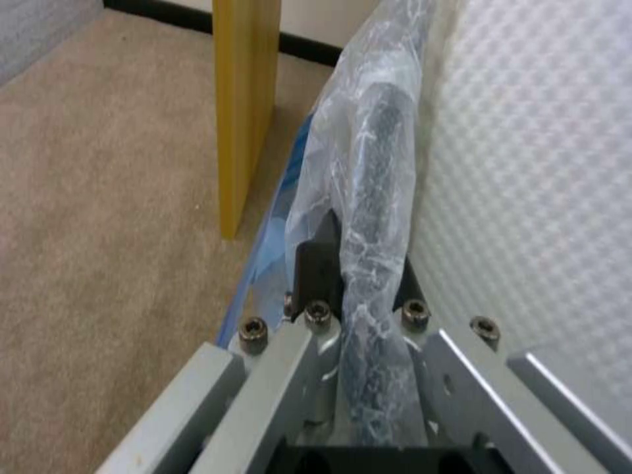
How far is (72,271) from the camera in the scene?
0.485 meters

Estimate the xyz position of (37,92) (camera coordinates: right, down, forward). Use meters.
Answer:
(-0.622, -0.240, 0.707)

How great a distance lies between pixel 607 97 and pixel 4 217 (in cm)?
74.2

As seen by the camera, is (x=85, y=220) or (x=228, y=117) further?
(x=85, y=220)

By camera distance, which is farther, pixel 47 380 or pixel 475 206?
pixel 47 380

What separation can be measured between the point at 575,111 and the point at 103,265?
1.908 ft

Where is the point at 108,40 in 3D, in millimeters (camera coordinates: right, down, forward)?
(-580, -408, 883)

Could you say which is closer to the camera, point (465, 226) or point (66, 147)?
point (465, 226)

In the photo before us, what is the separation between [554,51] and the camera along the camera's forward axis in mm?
147

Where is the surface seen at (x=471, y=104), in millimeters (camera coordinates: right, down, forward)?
(79, -51, 164)

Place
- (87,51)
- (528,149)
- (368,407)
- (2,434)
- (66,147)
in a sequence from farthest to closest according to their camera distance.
(87,51) > (66,147) > (2,434) > (528,149) > (368,407)

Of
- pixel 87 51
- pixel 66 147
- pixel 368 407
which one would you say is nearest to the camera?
pixel 368 407

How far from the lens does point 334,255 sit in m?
0.114

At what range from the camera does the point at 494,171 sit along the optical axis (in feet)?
0.538

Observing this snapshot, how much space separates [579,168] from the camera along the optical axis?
0.148m

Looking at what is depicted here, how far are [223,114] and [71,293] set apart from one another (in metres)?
0.301

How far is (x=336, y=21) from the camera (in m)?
0.972

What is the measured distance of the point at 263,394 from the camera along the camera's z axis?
7.2 cm

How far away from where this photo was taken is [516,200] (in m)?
0.162

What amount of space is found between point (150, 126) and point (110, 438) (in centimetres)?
50.6

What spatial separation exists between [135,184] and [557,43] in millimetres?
647

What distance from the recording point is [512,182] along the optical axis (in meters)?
0.161

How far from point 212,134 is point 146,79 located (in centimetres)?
24.4
